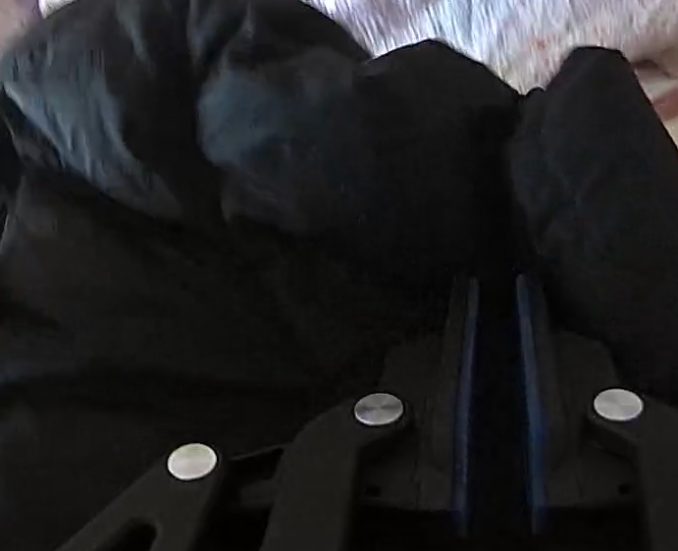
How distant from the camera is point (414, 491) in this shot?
0.070 m

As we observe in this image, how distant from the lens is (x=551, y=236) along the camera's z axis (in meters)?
0.098

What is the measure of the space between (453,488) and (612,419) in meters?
0.023

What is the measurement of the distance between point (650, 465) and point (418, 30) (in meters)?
0.225

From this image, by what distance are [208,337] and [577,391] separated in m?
0.068

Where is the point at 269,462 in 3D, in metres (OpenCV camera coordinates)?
(-0.010, 0.025, 0.080)

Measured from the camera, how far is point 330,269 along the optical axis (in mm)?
117

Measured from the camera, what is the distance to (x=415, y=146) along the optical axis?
101mm

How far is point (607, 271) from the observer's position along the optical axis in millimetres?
93

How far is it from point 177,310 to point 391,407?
5.4cm

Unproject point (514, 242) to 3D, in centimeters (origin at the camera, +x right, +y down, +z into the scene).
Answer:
(3.2, -0.6, 10.7)

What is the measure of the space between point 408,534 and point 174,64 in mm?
100

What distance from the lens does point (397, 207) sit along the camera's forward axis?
10.5 centimetres

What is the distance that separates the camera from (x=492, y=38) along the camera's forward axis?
0.236m

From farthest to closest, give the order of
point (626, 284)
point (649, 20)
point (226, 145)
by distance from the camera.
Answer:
1. point (649, 20)
2. point (226, 145)
3. point (626, 284)

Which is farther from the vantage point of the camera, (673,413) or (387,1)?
(387,1)

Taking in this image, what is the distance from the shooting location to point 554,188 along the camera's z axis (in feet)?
0.315

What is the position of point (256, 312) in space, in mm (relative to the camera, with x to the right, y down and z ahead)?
(-16, 8, 118)

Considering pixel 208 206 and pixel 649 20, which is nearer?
pixel 208 206

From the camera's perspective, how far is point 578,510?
64mm

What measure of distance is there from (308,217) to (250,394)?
0.115 feet

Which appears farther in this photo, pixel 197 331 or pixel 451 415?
pixel 197 331

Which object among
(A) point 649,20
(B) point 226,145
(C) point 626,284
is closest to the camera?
(C) point 626,284
